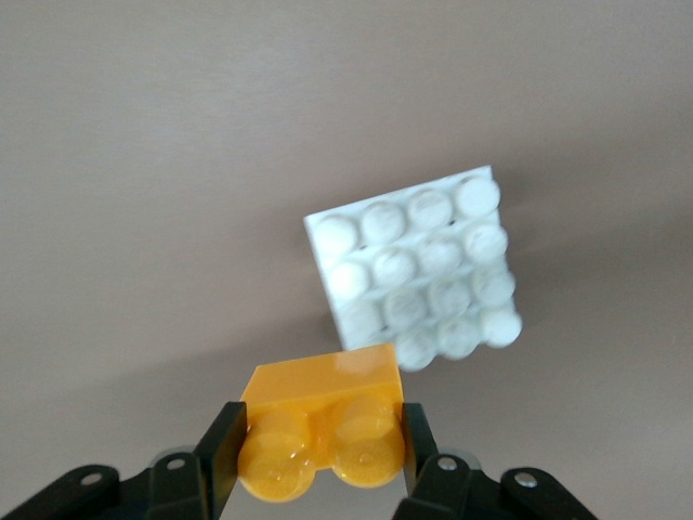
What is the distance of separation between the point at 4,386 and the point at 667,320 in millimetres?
507

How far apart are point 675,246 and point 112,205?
0.40 metres

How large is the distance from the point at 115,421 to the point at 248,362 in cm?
11.6

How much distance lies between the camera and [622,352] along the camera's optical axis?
13.09 inches

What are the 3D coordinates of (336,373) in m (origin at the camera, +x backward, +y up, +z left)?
(-0.171, -0.044, 0.006)

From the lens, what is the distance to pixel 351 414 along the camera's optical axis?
14.8cm

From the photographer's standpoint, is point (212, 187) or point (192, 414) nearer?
point (212, 187)

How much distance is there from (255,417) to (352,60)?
21.5 centimetres

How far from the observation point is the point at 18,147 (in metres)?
0.26

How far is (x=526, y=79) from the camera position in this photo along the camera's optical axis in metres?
0.27

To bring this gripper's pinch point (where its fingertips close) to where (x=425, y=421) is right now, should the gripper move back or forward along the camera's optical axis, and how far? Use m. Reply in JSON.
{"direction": "back", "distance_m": 0.026}

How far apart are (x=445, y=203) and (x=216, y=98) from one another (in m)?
0.16

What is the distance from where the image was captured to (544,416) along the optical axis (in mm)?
346

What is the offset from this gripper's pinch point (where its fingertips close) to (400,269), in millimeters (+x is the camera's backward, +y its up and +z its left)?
(-110, 59, -43)

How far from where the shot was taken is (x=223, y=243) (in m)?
0.29

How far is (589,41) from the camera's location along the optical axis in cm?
26.6

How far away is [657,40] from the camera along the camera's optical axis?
0.880ft

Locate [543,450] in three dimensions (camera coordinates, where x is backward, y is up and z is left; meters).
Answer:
(-0.356, -0.158, -0.165)

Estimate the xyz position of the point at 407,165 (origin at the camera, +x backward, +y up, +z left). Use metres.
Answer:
(-0.280, 0.066, -0.039)

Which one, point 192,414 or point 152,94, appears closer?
point 152,94

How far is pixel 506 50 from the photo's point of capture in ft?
0.87

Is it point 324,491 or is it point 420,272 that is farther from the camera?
point 324,491

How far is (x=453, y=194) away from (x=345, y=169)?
0.238 feet

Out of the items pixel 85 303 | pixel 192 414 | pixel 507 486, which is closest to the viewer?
pixel 507 486

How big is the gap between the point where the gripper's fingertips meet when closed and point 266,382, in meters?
0.03

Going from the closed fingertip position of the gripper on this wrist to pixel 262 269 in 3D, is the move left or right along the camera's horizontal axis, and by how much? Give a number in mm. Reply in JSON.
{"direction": "left", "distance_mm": 51}

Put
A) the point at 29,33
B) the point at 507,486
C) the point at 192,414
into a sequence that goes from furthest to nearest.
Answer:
the point at 192,414 → the point at 29,33 → the point at 507,486
